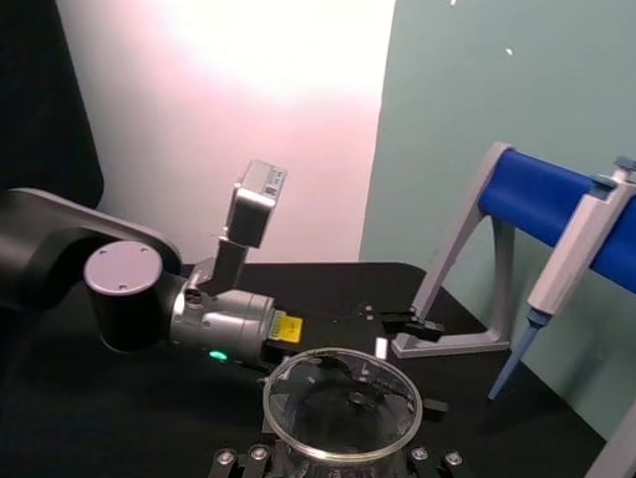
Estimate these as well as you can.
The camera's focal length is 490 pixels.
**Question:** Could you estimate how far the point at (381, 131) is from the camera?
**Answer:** 107.0 cm.

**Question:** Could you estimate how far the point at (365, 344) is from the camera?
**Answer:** 39.3 cm.

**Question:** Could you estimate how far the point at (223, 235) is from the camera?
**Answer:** 31.3 cm.

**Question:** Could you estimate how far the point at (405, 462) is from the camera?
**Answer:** 14.5 cm.

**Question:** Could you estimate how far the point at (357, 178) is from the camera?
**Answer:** 112.0 cm.

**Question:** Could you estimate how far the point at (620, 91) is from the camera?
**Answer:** 50.5 cm.

